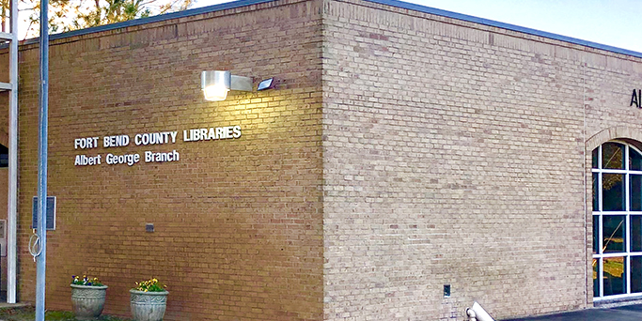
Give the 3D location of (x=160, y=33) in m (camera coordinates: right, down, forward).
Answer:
(-2.24, -1.77, 13.59)

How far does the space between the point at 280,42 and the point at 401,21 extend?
173 centimetres

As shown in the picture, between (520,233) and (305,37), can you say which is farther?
(520,233)

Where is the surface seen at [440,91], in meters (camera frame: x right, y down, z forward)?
(1.58, -0.93, 13.48)

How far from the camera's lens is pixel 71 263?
47.2 feet

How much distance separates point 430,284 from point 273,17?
4.04m

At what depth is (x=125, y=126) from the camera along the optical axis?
1385cm

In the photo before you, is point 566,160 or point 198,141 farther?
point 566,160

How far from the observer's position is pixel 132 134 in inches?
542

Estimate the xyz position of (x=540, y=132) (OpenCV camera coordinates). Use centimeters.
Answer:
(327, -42, 1525)

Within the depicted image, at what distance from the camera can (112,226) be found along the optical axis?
45.6ft

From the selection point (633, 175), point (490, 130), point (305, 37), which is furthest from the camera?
point (633, 175)

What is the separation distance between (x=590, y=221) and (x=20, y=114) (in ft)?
30.4

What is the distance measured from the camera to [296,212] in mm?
11939

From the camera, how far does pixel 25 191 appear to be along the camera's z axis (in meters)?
15.4

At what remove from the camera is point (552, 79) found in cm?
1553

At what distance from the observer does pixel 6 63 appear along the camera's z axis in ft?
52.0

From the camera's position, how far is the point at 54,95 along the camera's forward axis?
14818 millimetres

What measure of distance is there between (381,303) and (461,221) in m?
1.96

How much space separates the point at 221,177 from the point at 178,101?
1.34 meters

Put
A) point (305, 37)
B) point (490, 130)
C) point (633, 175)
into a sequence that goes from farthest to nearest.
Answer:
point (633, 175) > point (490, 130) > point (305, 37)

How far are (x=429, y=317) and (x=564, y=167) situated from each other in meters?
3.99
